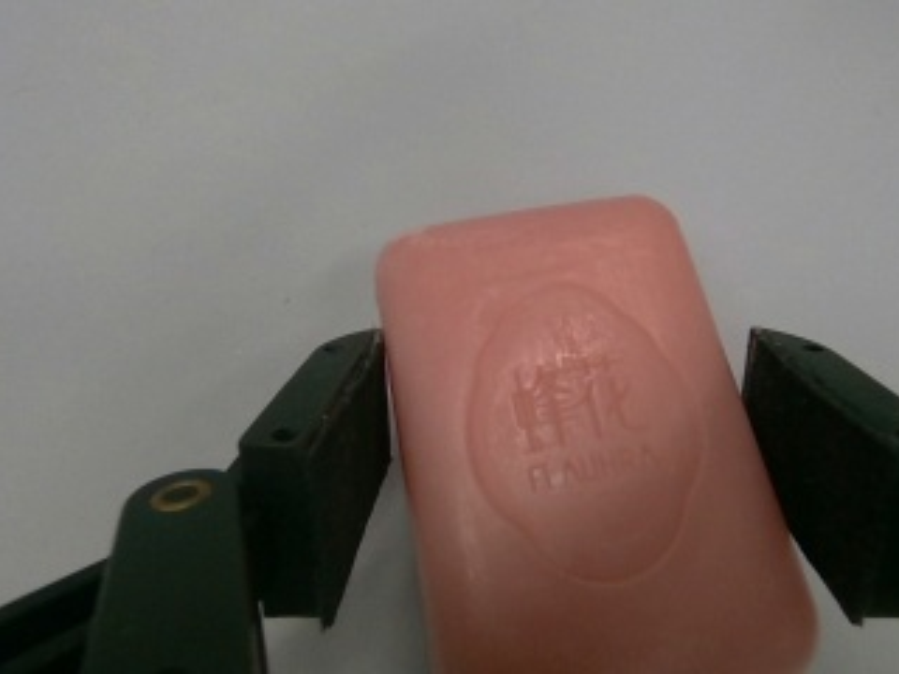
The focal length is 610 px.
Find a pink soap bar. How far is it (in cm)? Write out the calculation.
Pixel: (605, 551)
Edge pixels: (405, 479), (749, 427)
Apparent span = sqrt((749 - 405)**2 + (479 - 427)**2) = 348 px
Real span ~ 4.5 cm
Distance from the camera = focal length * real span / apparent span = 610 * 4.5 / 348 = 7.9 cm
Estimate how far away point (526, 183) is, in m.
0.14
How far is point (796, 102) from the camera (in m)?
0.14
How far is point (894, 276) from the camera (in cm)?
12.9
